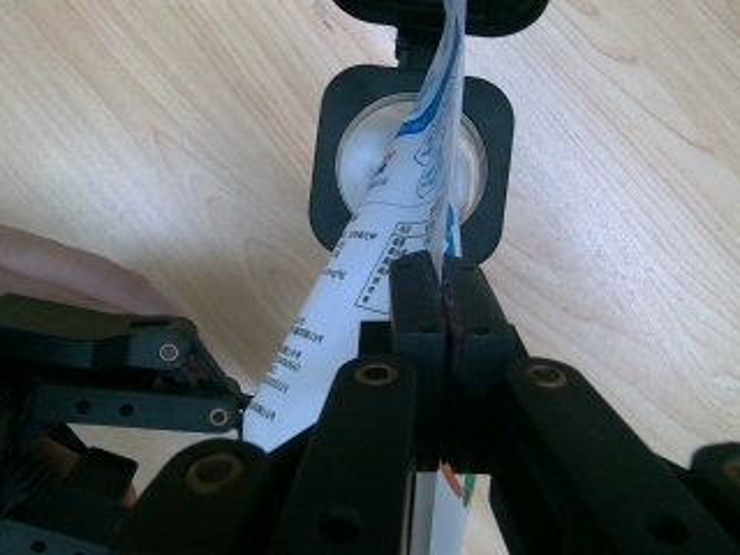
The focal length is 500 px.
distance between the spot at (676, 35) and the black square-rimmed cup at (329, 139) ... 21.4cm.
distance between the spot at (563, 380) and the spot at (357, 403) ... 3.0cm.
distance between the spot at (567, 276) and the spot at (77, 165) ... 27.0cm.
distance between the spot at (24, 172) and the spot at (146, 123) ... 7.1cm.
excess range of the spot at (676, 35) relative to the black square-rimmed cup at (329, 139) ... 7.7cm.
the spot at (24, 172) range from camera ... 27.4cm.
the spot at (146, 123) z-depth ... 27.2cm.
